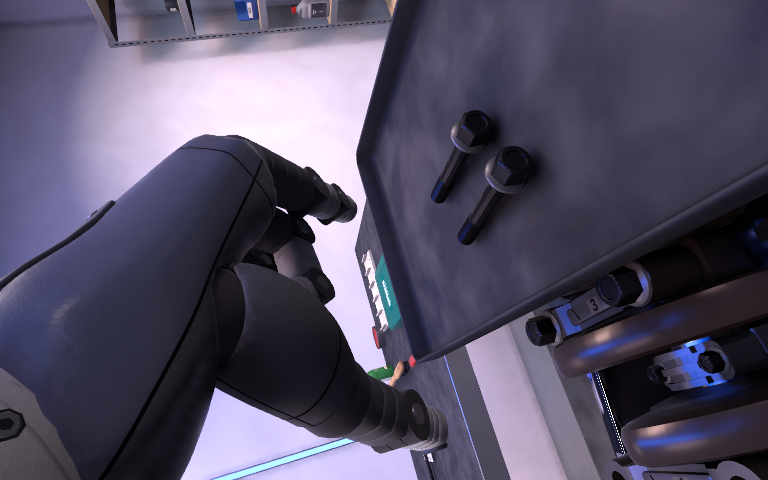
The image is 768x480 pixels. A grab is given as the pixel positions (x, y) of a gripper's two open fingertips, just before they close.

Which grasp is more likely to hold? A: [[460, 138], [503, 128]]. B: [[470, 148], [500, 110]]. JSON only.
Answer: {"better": "B", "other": "blocked"}

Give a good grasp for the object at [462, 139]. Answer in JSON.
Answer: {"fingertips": [[468, 104], [497, 160]]}

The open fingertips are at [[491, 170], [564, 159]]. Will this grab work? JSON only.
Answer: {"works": false, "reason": "blocked"}

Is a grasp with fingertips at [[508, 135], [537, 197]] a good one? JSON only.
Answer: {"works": true}

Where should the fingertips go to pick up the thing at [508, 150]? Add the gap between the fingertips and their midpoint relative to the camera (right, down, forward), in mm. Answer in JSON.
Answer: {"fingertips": [[503, 115], [537, 227]], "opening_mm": 53, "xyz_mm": [60, -31, 199]}

